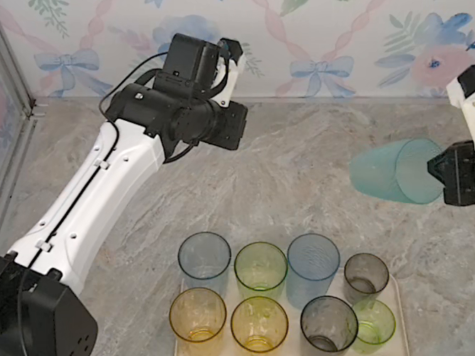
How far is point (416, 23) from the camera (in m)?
1.14
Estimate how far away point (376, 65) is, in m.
1.22
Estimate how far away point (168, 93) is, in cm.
63.3
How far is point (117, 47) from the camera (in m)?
1.18
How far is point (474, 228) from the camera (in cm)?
103.4
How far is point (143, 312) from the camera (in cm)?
91.9
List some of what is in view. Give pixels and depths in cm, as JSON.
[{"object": "tall yellow plastic cup", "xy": [252, 325], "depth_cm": 82.3}]
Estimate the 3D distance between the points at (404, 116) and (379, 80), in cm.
10.4
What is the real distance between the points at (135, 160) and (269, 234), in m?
0.52
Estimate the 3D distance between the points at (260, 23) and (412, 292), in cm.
61.8
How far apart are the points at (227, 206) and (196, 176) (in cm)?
10.0
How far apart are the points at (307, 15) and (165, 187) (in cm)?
46.8
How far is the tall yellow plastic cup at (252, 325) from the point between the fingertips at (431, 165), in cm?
36.9
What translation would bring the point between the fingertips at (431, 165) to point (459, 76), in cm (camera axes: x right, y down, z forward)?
0.4, -10.1, -8.2
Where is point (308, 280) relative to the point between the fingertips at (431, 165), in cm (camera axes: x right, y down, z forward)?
-14.0, 17.7, 13.7
